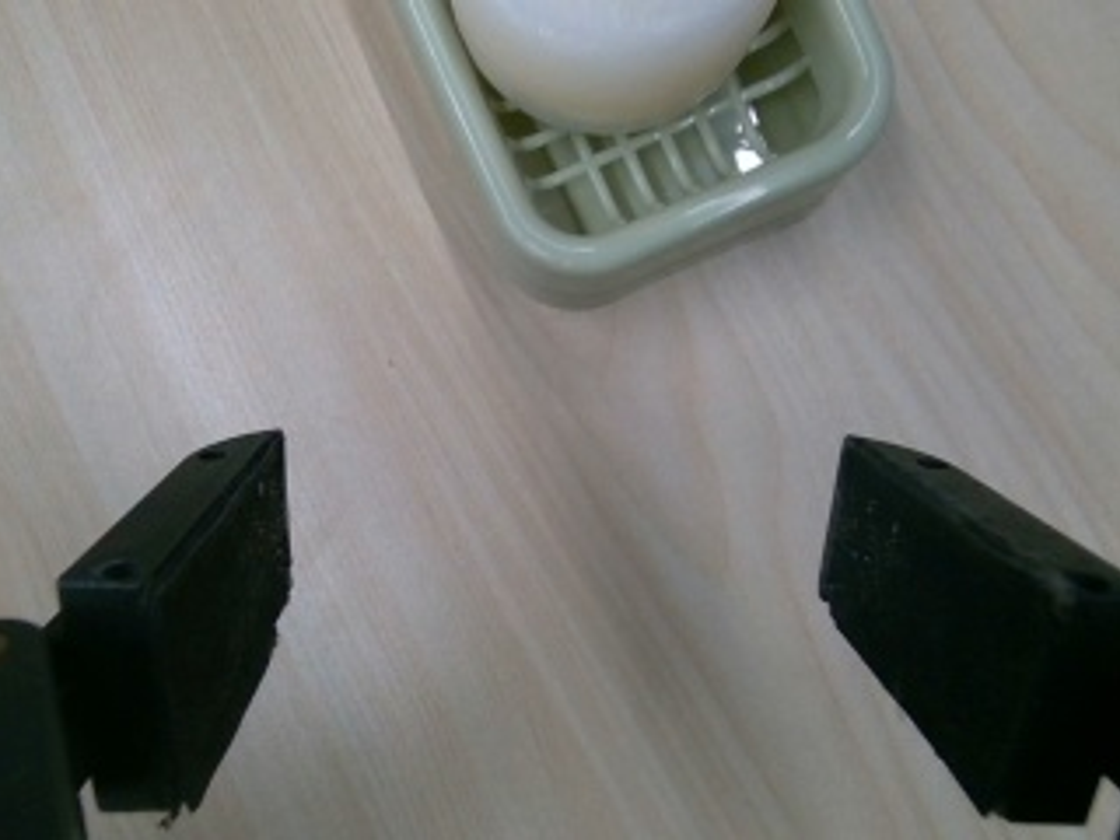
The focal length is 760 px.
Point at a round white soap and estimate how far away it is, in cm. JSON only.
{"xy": [603, 64], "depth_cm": 13.6}
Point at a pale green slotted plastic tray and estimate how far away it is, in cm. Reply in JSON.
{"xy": [614, 204], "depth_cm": 16.6}
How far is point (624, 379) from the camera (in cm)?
18.5
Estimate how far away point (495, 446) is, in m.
0.19
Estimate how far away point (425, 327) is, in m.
0.19
